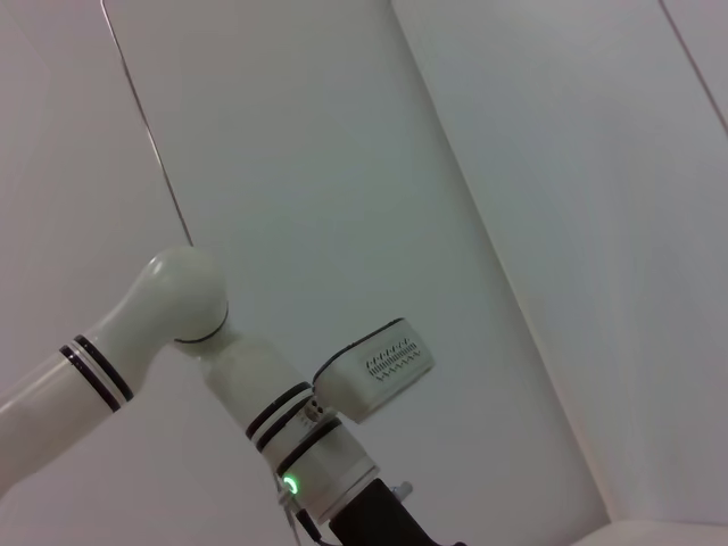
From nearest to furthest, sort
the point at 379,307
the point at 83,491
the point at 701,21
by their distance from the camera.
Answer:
the point at 701,21
the point at 83,491
the point at 379,307

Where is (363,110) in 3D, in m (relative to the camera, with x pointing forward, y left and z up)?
(1.000, 0.012, 0.238)

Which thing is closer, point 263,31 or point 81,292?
point 81,292

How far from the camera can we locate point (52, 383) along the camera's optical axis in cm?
45.4

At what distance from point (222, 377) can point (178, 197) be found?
44.3 cm

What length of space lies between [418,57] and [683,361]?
22.49 inches

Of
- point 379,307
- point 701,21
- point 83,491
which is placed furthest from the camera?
point 379,307

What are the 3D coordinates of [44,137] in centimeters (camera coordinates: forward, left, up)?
(86.4, 40.6, 17.1)

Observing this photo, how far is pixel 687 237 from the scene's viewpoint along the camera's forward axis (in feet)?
2.165

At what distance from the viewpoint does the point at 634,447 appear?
32.48 inches

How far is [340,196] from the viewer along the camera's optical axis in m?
0.955

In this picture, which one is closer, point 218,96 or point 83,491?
point 83,491

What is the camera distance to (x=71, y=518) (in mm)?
765

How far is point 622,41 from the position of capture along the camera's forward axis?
0.664 metres

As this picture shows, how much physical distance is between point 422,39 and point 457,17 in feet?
0.332

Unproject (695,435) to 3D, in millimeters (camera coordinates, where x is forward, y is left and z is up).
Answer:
(730, -339, -168)

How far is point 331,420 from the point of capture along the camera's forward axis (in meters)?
0.494

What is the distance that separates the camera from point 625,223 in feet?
2.392

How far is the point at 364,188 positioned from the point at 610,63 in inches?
15.14

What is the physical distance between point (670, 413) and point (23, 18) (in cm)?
92.5

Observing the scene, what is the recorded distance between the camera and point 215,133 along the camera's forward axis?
0.928 meters

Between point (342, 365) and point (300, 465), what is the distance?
0.252 feet
